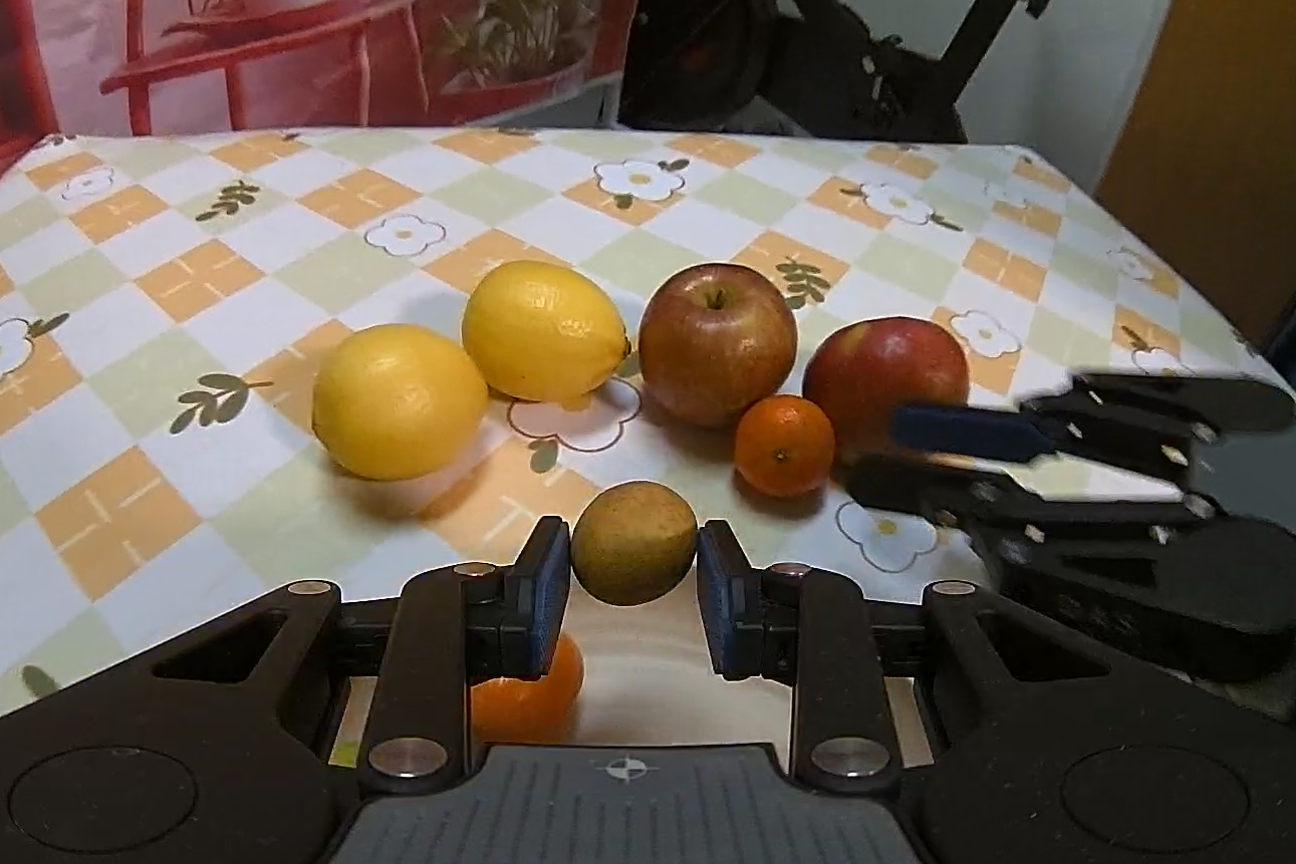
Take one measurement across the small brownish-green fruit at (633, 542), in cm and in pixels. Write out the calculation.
Physical size ≈ 2.6 cm
Endpoints: (626, 606), (640, 480)
Apparent size = √((640 - 626)² + (606 - 480)²) = 127 px
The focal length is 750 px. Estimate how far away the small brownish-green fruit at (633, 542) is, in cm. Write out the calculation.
Distance from the camera = focal length · physical size / apparent size = 750 · 2.6 / 127 = 15.4 cm
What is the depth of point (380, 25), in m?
0.89
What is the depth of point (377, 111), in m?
0.96
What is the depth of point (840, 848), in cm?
4.9
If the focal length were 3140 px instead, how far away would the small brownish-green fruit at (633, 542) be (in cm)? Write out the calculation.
Distance from the camera = focal length · physical size / apparent size = 3140 · 2.6 / 127 = 64.3 cm
